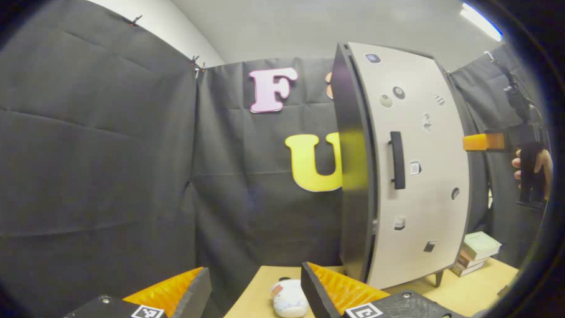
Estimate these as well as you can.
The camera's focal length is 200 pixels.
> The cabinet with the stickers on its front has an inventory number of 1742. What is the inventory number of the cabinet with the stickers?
The cabinet's inventory number is 1742.
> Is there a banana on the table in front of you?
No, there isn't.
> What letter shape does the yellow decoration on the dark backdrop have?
It is shaped like the letter U.
> What's the camera depth reading for pixel x=326, y=37?
210.4 cm
> Does the camera see pixel x=346, y=98 from a shorter distance than pixel x=240, y=59? Answer yes or no.
Yes
> What's the z-distance of the spot at pixel x=290, y=302 from the camera?
48.3 cm
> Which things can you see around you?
I can see a white-fronted cabinet with stickers, large letters on a black curtain, a small white object on the table, a stack of books or papers, a hand at the right, and my two orange gripper fingers.
